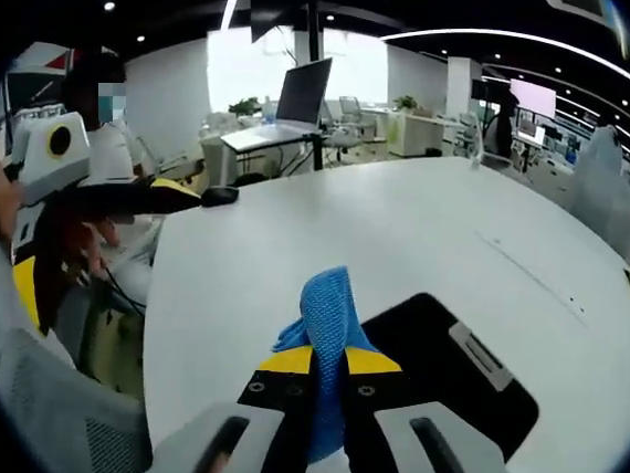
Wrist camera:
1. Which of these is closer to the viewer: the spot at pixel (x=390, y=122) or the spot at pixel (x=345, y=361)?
spot at pixel (x=345, y=361)
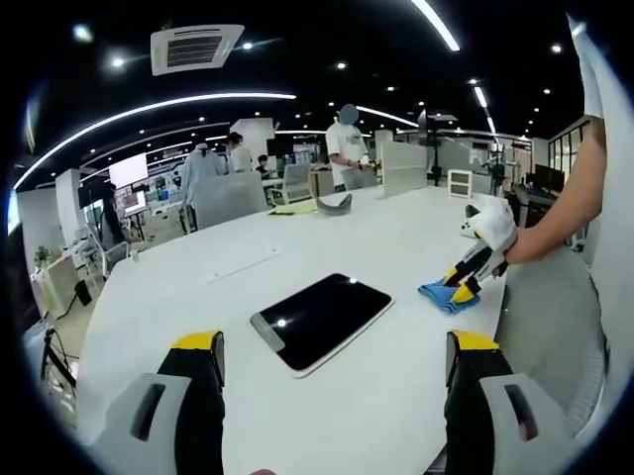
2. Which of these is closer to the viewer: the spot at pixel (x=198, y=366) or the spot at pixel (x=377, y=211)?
spot at pixel (x=198, y=366)
